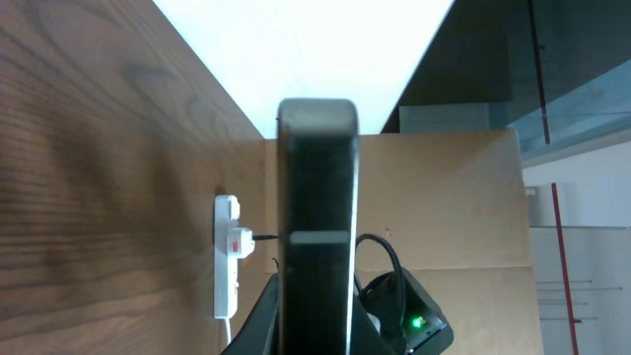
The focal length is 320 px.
Relative to the camera, the point at <254, 200> sits at a depth of eighty-five centimetres.
From the lens, the point at <445, 239> is about ninety-three centimetres away.
The point at <128, 121> appears at a camera distance of thirty-two centimetres.
From the viewpoint of this photo, the point at <144, 86> is thirty-four centimetres away.
Along the camera's viewing axis, the point at <487, 283> is ninety-one centimetres out.
Comparing the point at <575, 171> and the point at <433, 237>, the smaller distance from the camera belongs to the point at <433, 237>.
